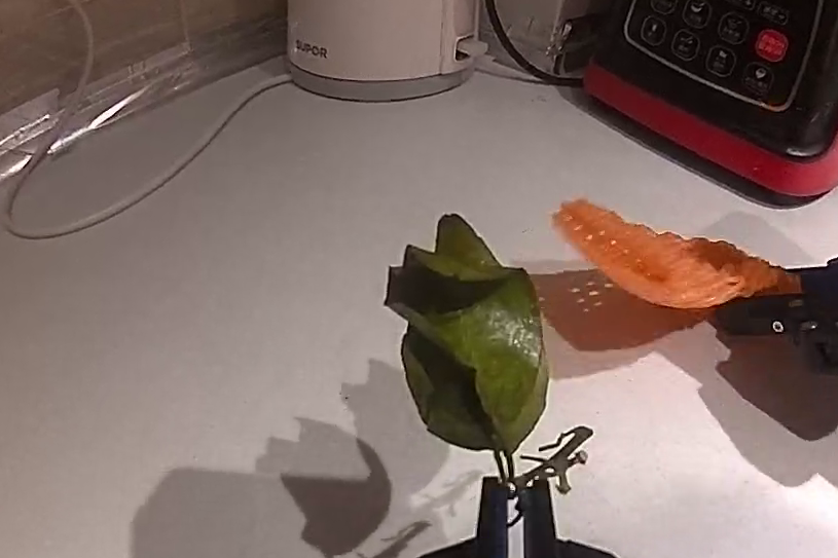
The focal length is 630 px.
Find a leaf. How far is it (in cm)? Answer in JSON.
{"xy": [477, 352], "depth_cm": 13.0}
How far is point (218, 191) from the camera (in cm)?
32.4
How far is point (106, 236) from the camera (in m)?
0.291
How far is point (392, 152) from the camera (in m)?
0.364
